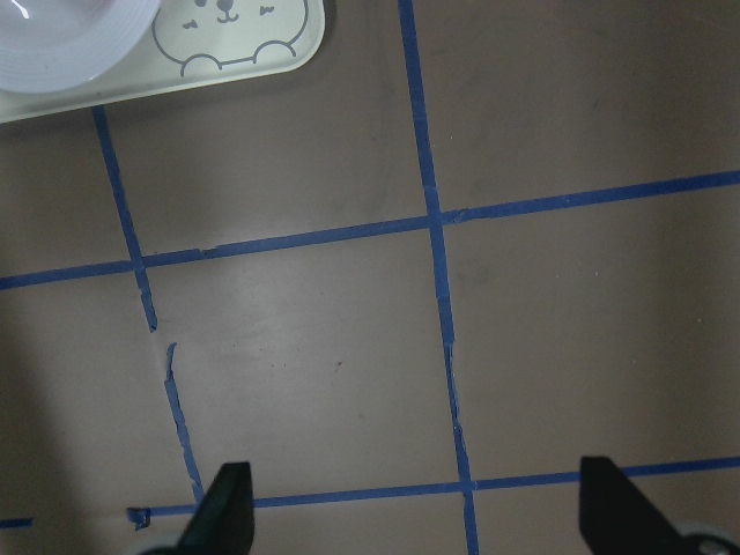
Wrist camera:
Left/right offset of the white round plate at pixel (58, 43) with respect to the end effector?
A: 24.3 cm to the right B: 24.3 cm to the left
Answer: B
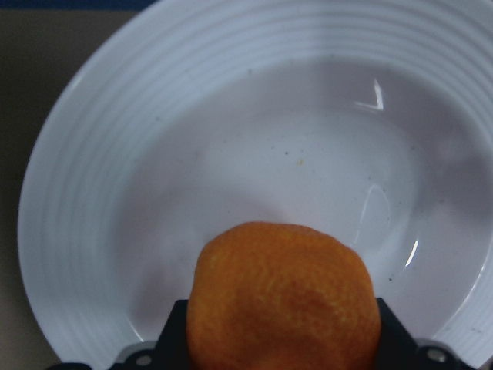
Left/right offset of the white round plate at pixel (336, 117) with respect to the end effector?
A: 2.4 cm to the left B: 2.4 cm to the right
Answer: B
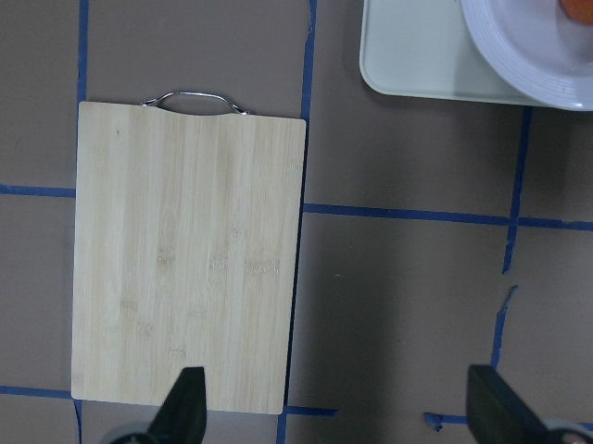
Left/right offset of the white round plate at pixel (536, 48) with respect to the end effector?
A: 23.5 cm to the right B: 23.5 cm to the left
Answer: A
